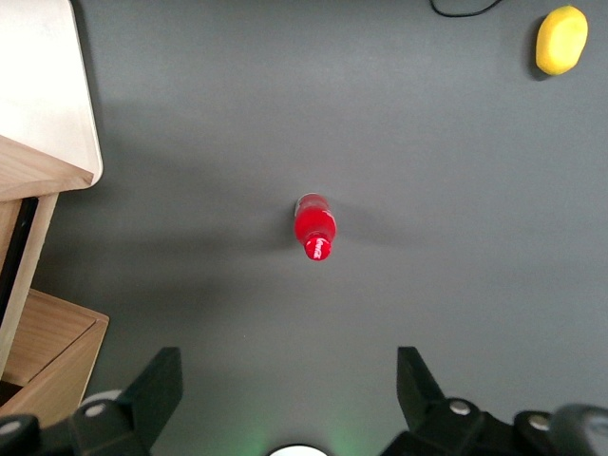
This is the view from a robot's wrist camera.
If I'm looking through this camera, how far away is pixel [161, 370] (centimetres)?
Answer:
12.4 cm.
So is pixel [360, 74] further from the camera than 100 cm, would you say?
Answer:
No.
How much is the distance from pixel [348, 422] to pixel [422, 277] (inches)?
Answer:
12.0 in.
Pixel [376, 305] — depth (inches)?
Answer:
24.0 in.
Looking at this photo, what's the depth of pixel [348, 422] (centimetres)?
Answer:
66.8 cm.
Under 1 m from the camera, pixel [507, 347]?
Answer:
Yes.
